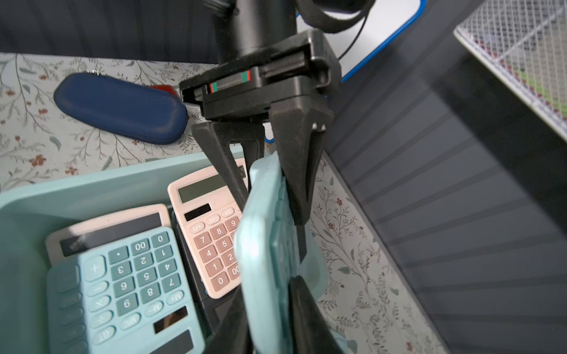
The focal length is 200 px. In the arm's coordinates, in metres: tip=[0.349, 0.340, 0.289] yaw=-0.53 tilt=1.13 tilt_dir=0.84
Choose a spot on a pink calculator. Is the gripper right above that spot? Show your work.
Pink calculator: at (205, 208)
Going straight down, the gripper lands at: (213, 310)
Gap right in the image: about -0.033 m
Gap up in the image: about 0.104 m
Image right, in the arm's axes = (cos(yaw), sin(yaw)) = (cos(-0.53), sin(-0.53)) = (0.863, -0.506)
Image up, in the arm's axes = (-sin(yaw), cos(yaw)) = (0.506, 0.863)
Move = gap right * image right + gap up * image up = -0.033 * (0.863, -0.506) + 0.104 * (0.506, 0.863) = (0.024, 0.106) m
Goal = tip + move = (0.349, 0.340) + (0.024, 0.106) = (0.373, 0.446) m
Distance to move = sqrt(0.024^2 + 0.106^2) = 0.109 m
Lined up (within 0.02 m)? 0.109 >= 0.02, so no
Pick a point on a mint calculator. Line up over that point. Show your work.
Mint calculator: at (121, 307)
Going straight down, the gripper lands at: (213, 310)
Gap right in the image: about -0.094 m
Gap up in the image: about 0.000 m
Image right, in the arm's axes = (cos(yaw), sin(yaw)) = (cos(-0.53), sin(-0.53)) = (0.863, -0.506)
Image up, in the arm's axes = (-sin(yaw), cos(yaw)) = (0.506, 0.863)
Move = gap right * image right + gap up * image up = -0.094 * (0.863, -0.506) + 0.000 * (0.506, 0.863) = (-0.081, 0.048) m
Goal = tip + move = (0.349, 0.340) + (-0.081, 0.048) = (0.268, 0.388) m
Distance to move = sqrt((-0.081)^2 + 0.048^2) = 0.094 m
Lined up already (within 0.02 m)? 0.094 >= 0.02, so no
